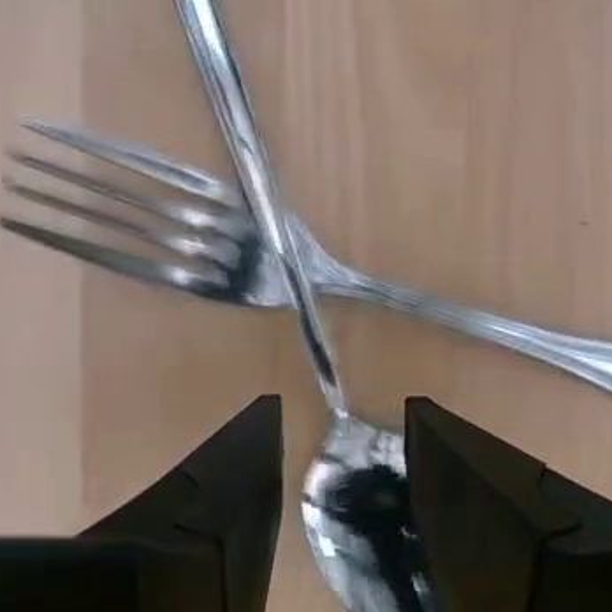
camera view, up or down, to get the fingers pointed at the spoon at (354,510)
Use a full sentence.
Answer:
To be aimed dead at the spoon at (354,510), I should move in my camera view down.
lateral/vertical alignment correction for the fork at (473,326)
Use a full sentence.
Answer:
In the plane normal to the approach direction, the tool must move to align with the fork at (473,326) by 32 millimetres right and 7 millimetres up.
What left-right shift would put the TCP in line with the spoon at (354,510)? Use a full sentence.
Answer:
For the fingers to line up with the spoon at (354,510), the hand should shift 2 millimetres right.
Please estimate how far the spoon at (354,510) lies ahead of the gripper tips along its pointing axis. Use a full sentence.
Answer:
The gripper's remaining advance to be level with the spoon at (354,510) is 14 millimetres.
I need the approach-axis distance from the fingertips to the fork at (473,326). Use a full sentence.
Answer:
The gripper's remaining advance to be level with the fork at (473,326) is 34 millimetres.
